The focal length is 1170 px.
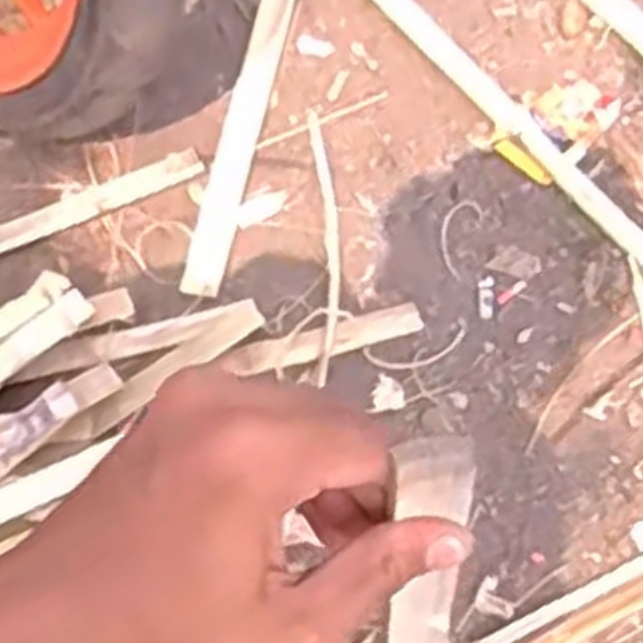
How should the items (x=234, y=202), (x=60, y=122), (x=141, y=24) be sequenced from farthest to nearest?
(x=234, y=202), (x=60, y=122), (x=141, y=24)

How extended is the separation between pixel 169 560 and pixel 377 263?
0.66 metres

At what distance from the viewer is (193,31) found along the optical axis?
1.08 m

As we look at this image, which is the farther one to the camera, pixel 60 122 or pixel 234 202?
pixel 234 202

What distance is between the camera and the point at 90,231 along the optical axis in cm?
97.3

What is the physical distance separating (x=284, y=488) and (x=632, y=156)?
752mm

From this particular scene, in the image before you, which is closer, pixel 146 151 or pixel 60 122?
pixel 60 122

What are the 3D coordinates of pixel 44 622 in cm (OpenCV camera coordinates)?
(-7.0, 7.7, 30.4)

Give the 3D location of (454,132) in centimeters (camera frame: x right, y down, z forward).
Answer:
(11.5, -16.2, 100.9)

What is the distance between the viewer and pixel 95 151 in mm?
1020

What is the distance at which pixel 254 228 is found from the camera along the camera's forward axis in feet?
3.17

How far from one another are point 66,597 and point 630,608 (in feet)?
1.93

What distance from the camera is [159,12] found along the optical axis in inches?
31.75

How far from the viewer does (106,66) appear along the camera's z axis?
836 mm

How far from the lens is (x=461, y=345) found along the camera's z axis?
911mm

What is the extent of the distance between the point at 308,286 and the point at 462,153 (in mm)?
188

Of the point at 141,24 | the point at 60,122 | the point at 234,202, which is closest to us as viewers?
the point at 141,24

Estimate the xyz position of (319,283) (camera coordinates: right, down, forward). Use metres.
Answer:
(-0.001, -0.030, 0.927)

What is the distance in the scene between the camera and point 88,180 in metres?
1.01

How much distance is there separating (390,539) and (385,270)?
61.5 centimetres

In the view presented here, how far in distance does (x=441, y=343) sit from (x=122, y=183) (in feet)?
0.98

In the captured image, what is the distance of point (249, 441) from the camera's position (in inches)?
11.99
